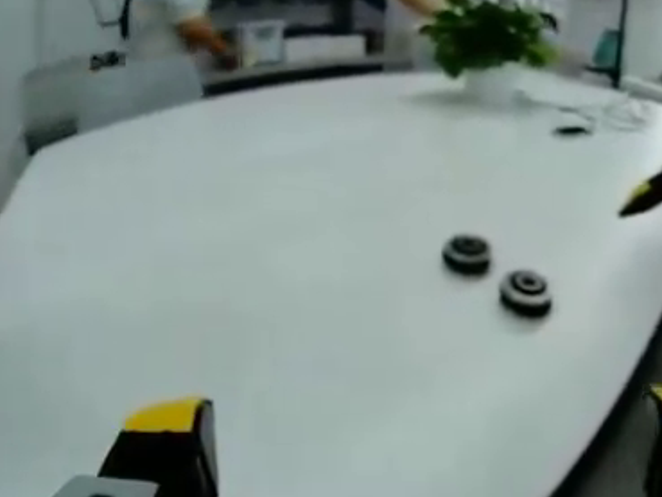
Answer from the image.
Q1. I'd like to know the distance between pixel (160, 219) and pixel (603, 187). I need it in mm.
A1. I get 597 millimetres.

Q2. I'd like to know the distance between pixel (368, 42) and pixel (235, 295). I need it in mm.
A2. I get 3063 millimetres.

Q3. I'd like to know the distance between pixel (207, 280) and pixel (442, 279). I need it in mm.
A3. I get 204 millimetres.

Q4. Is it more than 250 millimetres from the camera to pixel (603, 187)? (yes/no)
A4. Yes

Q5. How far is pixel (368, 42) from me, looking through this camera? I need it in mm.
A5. Roughly 2817 millimetres from the viewpoint.

